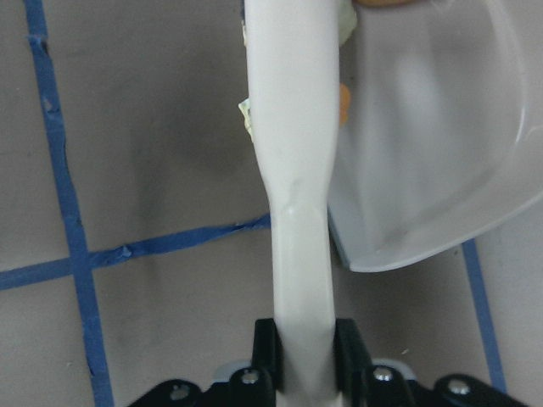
Query: How far is it from the surface at (480, 361) over to the surface at (136, 47) (cm)? Reply in plain English.
Result: The surface at (480, 361) and the surface at (136, 47) are 29 cm apart.
Query: How far off is the surface at (161, 219) from the surface at (500, 159) (cm)? Reply in plain English.
Result: Measured in 3D, the distance from the surface at (500, 159) to the surface at (161, 219) is 22 cm.
Query: What depth would a depth sensor at the camera report for the surface at (500, 159) (cm)? Reply in plain English.
Result: Looking through the camera, the surface at (500, 159) is about 26 cm away.
Query: The surface at (20, 189) is how far from the camera (cm)? Reply in plain English.
Result: In camera coordinates, the surface at (20, 189) has a depth of 22 cm.
Query: Estimate the real-world distance between the surface at (127, 182) and the surface at (215, 73). (Unit: cm) Reply in plain English.
Result: Between the surface at (127, 182) and the surface at (215, 73), the distance is 8 cm.
Query: Estimate the distance between the camera and the surface at (215, 73). (Unit: cm) Reply in plain English.
Result: The camera is separated from the surface at (215, 73) by 24 cm.
